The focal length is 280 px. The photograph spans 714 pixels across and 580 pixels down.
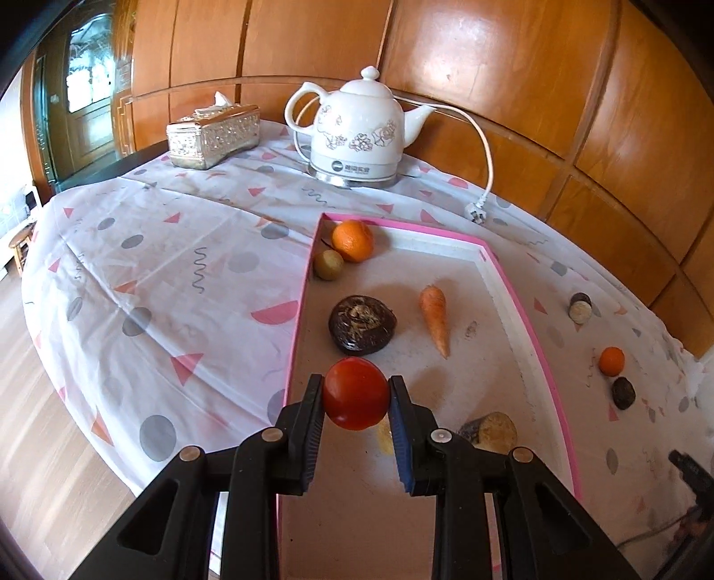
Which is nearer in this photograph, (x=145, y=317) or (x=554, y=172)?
(x=145, y=317)

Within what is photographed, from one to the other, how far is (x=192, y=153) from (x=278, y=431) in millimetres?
508

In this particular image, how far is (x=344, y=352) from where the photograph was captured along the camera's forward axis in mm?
184

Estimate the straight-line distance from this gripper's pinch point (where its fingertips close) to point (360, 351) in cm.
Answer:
4.8

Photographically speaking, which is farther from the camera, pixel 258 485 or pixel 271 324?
pixel 271 324

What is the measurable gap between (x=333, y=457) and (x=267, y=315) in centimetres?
11.6

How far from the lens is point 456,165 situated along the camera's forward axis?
0.434 metres

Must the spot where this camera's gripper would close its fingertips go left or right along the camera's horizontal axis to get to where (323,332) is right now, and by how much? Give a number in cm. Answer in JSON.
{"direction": "left", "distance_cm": 2.2}

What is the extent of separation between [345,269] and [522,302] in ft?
0.666

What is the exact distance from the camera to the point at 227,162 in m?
0.407

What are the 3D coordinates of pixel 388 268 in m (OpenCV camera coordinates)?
(0.033, -0.041, 0.259)

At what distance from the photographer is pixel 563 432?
0.138 meters

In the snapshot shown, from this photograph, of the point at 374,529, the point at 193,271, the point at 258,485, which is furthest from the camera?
the point at 193,271

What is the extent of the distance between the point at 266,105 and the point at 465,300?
0.632 meters

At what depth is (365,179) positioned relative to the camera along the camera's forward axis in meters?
0.379

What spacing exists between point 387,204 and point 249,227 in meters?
0.185

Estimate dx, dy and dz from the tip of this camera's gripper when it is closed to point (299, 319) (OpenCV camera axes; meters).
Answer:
(-0.035, -0.029, 0.042)

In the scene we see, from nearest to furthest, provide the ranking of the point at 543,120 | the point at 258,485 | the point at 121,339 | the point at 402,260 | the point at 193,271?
the point at 258,485 < the point at 121,339 < the point at 193,271 < the point at 402,260 < the point at 543,120

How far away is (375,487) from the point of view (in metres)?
0.131

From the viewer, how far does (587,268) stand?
1.207 ft

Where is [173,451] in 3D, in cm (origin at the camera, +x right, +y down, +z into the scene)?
(-11.0, 8.5, 12.3)

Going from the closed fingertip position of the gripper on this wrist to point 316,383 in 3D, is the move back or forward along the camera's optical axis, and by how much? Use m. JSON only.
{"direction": "back", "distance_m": 0.026}

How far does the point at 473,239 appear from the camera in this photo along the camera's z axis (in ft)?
0.920

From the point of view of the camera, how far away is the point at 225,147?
15.91 inches

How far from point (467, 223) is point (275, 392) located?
12.28 inches

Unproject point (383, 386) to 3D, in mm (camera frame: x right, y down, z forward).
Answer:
(12, 30, 107)

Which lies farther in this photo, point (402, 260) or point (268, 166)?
point (268, 166)
